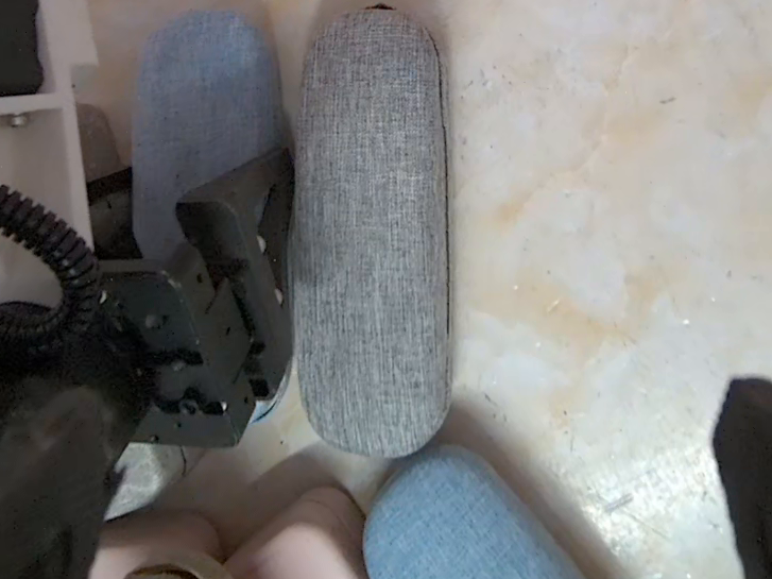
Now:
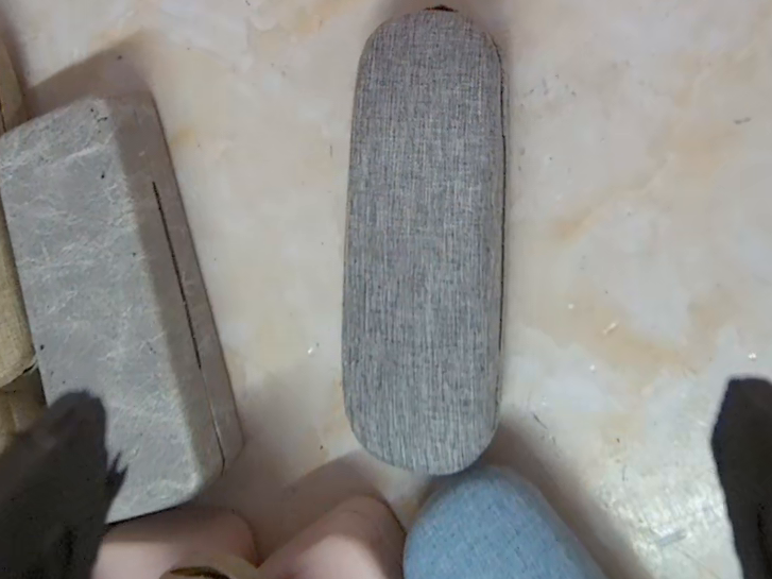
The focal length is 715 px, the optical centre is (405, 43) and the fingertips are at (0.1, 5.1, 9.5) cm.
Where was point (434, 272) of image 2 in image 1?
[381, 261]
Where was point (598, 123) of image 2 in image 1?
[534, 110]
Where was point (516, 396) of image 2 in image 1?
[467, 377]
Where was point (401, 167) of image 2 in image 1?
[346, 161]
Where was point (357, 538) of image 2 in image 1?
[318, 526]
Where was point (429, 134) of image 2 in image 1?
[371, 128]
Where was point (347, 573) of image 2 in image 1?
[310, 561]
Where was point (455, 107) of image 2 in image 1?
[395, 101]
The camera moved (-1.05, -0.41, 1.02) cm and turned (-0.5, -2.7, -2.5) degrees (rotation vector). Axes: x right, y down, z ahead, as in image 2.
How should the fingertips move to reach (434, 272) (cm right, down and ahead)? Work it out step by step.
Same point in image 1: (381, 261)
Lens distortion: small
Without the rotation = (381, 261) rotated by (0.5, 2.7, 2.5) degrees = (405, 254)
Disparity in x = 405 − 434 = -29 px
Pixels from centre = 405 − 405 = 0 px
Depth = (focal length × move right − pixels from centre × move ahead) ÷ disparity = (715 × (-1.05) − 0 × 1.02) ÷ (-29) = (-750.75 − 0) ÷ (-29) = -750.75 ÷ (-29) = 25.9 cm
Right of the camera ≈ 1.1 cm
Down from the camera ≈ 7.7 cm
Offset = (right, down, depth) − fingertips = (1.1, 7.7, 25.9) − (0.1, 5.1, 9.5) = (1.0, 2.6, 16.4) cm
Is that point where the fingertips would close? no
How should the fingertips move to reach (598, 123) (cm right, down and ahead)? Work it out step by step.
Same point in image 1: (534, 110)
Lens distortion: small
Without the rotation = (534, 110) rotated by (0.5, 2.7, 2.5) degrees = (566, 111)
Disparity in x = 566 − 598 = -32 px
Pixels from centre = 566 − 405 = 161 px
Depth = (focal length × move right − pixels from centre × move ahead) ÷ disparity = (715 × (-1.05) − 161 × 1.02) ÷ (-32) = (-750.75 − 164.22) ÷ (-32) = -914.97 ÷ (-32) = 28.6 cm
Right of the camera ≈ 7.7 cm
Down from the camera ≈ 3.0 cm
Offset = (right, down, depth) − fingertips = (7.7, 3.0, 28.6) − (0.1, 5.1, 9.5) = (7.6, -2.1, 19.1) cm
Is that point where the fingertips would close? no
